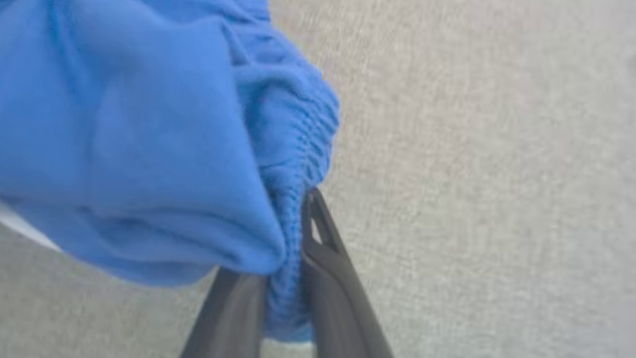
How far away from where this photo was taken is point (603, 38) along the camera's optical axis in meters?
0.232

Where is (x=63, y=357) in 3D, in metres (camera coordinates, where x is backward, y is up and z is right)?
(-0.117, -0.058, -0.082)

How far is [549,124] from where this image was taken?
7.64 inches

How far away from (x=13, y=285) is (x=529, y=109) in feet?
0.746

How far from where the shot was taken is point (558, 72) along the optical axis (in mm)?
209

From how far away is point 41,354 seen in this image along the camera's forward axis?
0.379 feet

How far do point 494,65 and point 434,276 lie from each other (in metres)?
0.111

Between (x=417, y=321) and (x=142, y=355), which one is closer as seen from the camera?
(x=142, y=355)

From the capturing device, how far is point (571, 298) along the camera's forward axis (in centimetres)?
16.9

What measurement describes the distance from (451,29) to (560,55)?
0.214 feet

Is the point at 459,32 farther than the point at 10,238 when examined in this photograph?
Yes

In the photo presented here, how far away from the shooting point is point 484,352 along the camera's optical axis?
5.96 inches

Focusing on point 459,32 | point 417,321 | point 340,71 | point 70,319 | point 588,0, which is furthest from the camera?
point 588,0

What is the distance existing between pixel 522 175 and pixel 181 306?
15.2 centimetres

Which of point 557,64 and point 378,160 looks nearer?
point 378,160

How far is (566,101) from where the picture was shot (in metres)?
0.203

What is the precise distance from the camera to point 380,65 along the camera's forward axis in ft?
0.577

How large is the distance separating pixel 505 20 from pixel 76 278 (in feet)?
0.769

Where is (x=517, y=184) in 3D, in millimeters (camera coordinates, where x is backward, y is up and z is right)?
(-177, -2, 86)

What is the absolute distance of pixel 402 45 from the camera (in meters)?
0.184

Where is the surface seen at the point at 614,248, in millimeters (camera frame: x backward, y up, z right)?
(-184, -31, 131)

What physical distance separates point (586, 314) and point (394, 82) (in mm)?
123

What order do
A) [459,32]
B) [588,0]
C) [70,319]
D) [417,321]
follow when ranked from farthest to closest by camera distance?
[588,0] → [459,32] → [417,321] → [70,319]
